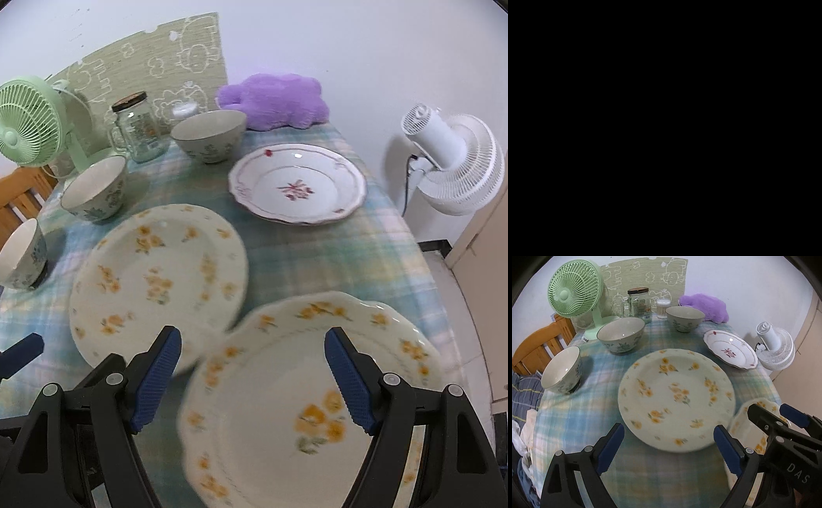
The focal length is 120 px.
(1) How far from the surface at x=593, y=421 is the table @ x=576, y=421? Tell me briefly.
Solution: Around 4.7 centimetres, point to point.
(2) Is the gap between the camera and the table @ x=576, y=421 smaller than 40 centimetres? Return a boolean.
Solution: True
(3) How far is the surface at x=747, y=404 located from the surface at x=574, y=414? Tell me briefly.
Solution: Close to 33.9 centimetres.
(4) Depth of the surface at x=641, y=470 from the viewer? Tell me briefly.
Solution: 15.2 centimetres or so.
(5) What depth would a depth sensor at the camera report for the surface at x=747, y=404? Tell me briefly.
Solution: Around 17.7 centimetres.
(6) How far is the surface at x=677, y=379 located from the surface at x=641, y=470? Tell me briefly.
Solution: Best guess: 17.9 centimetres.
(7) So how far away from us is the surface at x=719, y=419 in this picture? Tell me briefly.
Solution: About 16.8 centimetres.
